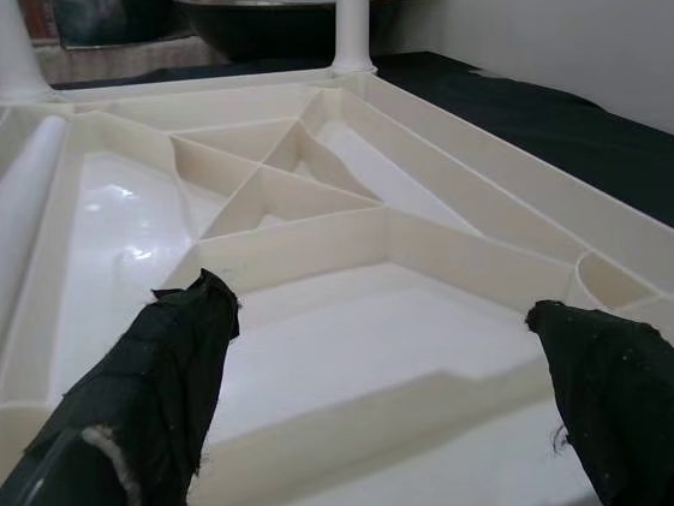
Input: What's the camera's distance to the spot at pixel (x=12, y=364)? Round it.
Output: 15 cm
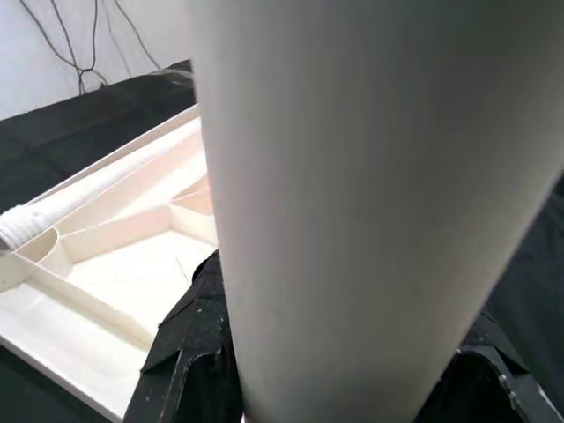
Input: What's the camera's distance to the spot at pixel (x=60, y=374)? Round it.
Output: 24 cm
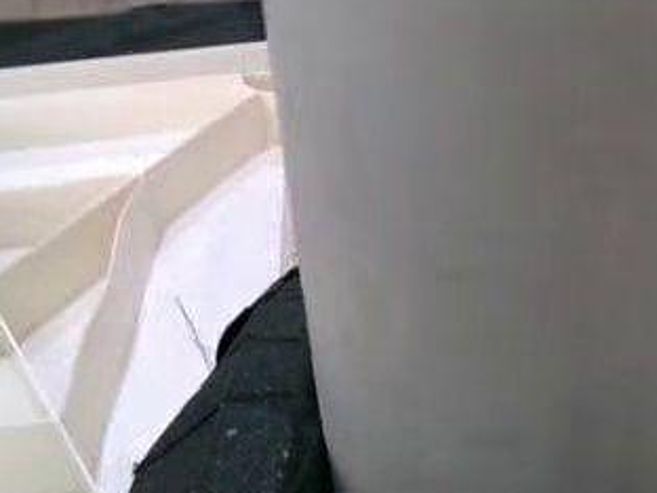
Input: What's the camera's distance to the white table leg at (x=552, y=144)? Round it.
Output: 5 cm
